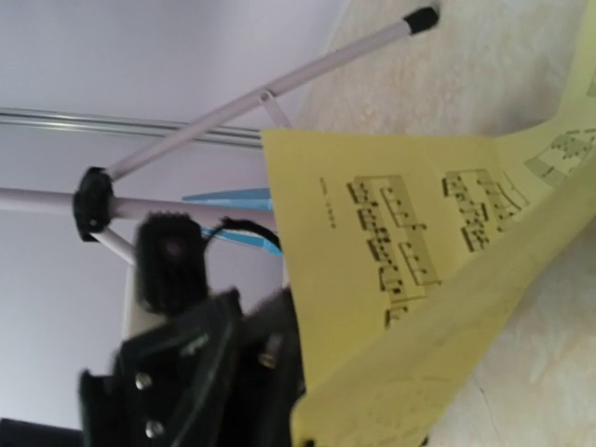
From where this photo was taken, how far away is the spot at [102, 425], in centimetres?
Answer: 18.3
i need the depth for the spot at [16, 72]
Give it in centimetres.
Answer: 81.0
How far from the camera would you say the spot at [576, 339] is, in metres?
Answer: 0.203
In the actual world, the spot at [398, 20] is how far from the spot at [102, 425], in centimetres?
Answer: 43.4
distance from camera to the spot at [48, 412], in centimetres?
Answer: 76.6
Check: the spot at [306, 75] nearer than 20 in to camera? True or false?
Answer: True
